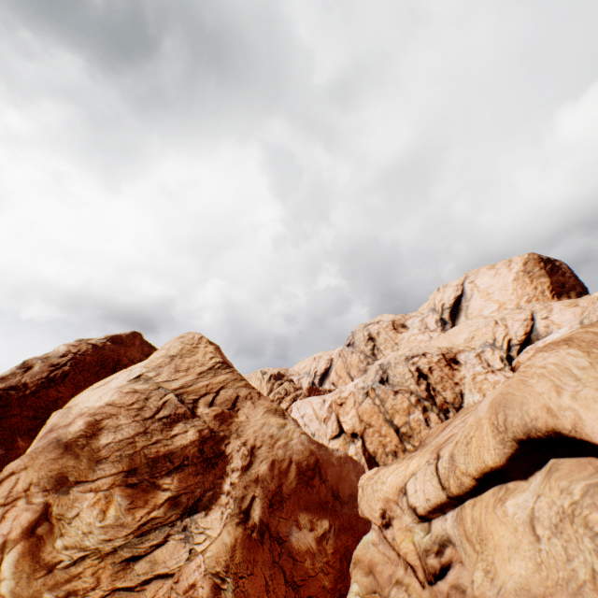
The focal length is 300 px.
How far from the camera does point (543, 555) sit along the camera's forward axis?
327 inches

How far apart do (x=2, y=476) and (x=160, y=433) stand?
10116 millimetres

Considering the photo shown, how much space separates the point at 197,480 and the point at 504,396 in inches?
817

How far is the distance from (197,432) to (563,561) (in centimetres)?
2189

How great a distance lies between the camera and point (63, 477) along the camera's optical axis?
20047 millimetres

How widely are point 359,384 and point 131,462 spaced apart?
35123 mm

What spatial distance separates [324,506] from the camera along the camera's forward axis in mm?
22219

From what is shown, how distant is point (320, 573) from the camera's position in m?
19.6

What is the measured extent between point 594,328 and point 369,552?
15.2 meters

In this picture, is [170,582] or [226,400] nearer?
[170,582]

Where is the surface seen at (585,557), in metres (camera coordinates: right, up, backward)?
(7.14, -6.44, -7.46)

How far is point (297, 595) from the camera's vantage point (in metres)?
18.8

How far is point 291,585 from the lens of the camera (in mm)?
18875

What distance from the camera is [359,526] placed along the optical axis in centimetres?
2222

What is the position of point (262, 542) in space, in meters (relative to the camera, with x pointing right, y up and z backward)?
(-2.42, -15.99, -19.64)

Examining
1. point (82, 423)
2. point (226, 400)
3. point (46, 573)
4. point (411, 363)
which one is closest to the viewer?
point (46, 573)

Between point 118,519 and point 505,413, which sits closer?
point 505,413

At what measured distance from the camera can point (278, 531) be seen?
20500 mm

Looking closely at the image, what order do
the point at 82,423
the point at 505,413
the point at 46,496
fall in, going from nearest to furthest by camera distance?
the point at 505,413, the point at 46,496, the point at 82,423

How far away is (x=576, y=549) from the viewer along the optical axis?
7.64m

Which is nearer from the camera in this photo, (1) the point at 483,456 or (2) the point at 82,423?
(1) the point at 483,456

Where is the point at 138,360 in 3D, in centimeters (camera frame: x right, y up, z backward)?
(-2705, -1033, -5047)

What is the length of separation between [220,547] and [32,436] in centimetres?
3164
